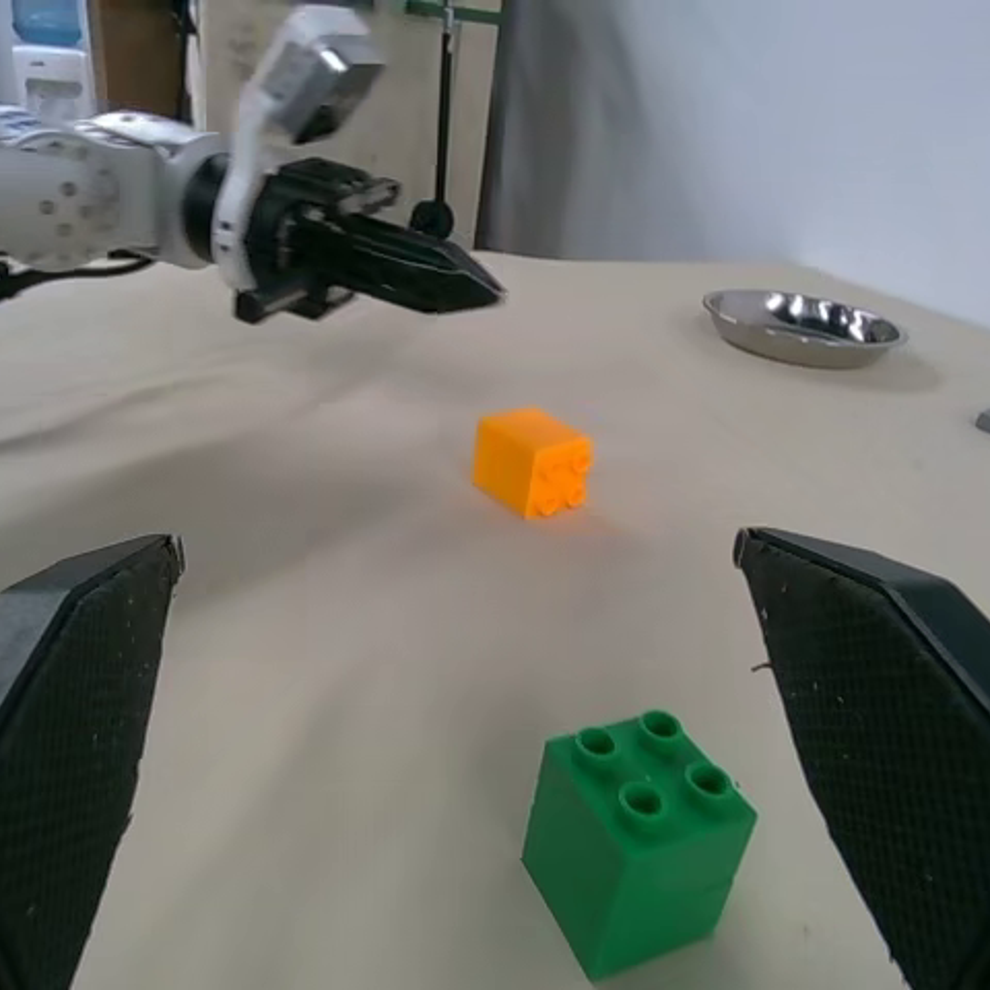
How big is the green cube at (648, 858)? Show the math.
True size ≈ 5.0 cm
Edge pixels: (595, 728), (683, 942)
Apparent size = √((683 - 595)² + (942 - 728)²) = 231 px
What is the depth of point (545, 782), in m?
0.180
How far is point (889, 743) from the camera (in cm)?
7.2
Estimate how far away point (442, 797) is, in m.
0.208
